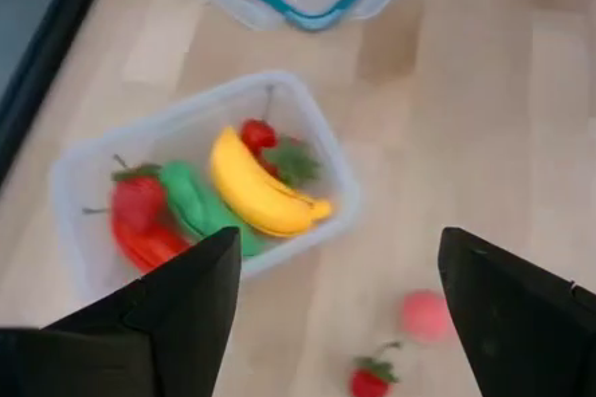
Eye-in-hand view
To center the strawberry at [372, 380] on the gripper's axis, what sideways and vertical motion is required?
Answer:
right: 3.2 centimetres and down: 15.0 centimetres
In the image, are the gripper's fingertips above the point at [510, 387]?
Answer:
yes
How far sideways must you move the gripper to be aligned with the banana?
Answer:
left: 2.4 centimetres
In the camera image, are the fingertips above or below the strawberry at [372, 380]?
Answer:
above
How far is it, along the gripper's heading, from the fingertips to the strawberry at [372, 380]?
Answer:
10.2 centimetres
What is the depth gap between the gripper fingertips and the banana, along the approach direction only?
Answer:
15.5 centimetres
